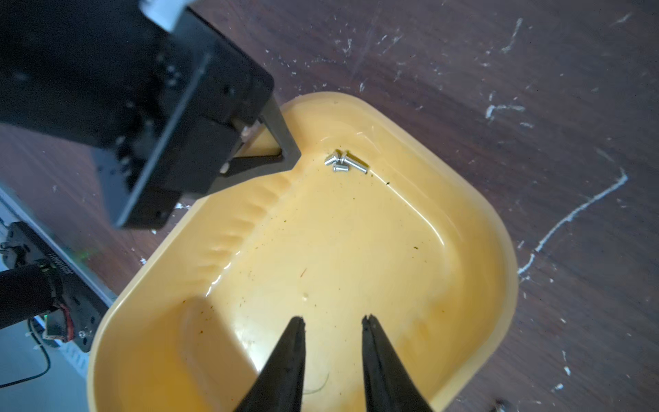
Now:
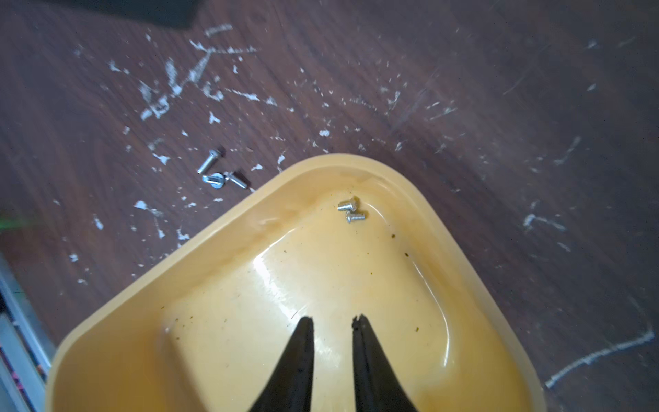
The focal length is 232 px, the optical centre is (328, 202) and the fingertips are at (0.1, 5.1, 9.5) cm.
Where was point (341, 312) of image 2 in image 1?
[342, 257]
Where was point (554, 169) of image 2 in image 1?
[503, 57]
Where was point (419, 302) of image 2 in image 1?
[407, 225]
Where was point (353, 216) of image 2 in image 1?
[338, 167]
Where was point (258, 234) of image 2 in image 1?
[257, 209]
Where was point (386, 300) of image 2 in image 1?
[380, 234]
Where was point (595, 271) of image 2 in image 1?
[560, 137]
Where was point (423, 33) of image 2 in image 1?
out of view
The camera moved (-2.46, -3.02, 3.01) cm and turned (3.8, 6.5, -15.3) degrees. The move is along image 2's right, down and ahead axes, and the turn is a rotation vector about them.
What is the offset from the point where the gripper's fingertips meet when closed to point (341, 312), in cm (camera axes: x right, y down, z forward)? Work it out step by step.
In image 1: (342, 257)
Lens distortion: small, but non-square pixels can throw off triangulation
Depth ≈ 16.8 cm
Right of the camera ≈ 0.9 cm
Down from the camera ≈ 7.5 cm
Offset = (right, down, depth) - fingertips = (0.9, 7.5, 16.8) - (0.1, 5.1, 9.5) = (0.8, 2.4, 7.3) cm
Would closing now pinch that exact spot? no
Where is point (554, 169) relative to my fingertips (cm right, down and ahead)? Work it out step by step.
In image 1: (503, 57)
Lens distortion: small
With the camera's turn undone = (503, 57) rotated by (-3.8, -6.5, 15.3) degrees = (486, 129)
Parallax in x = 486 - 554 = -68 px
Pixels from centre = 486 - 328 = 158 px
Depth = (focal length · move right - pixels from centre · move ahead) / parallax = (232 · (-2.46) - 158 · 3.01) / (-68) = (-570.72 - 475.58) / (-68) = -1046.3 / (-68) = 15.4 cm
Right of the camera ≈ 15.1 cm
Down from the camera ≈ -2.0 cm
Offset = (right, down, depth) - fingertips = (15.1, -2.0, 15.4) - (0.1, 5.1, 9.5) = (15.0, -7.1, 5.9) cm
Would closing now pinch that exact spot? no
